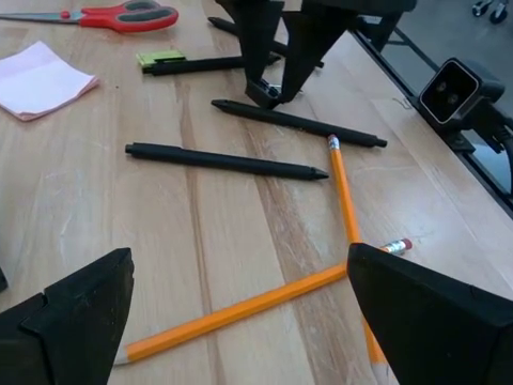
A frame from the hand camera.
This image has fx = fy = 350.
Scanning the image from left to right, would you reach the red-handled scissors before or after the gripper?
Answer:
before
If I flick the red-handled scissors sideways toward whichever left-or-right border of the image is farthest, does it go left or right?
Answer:
right
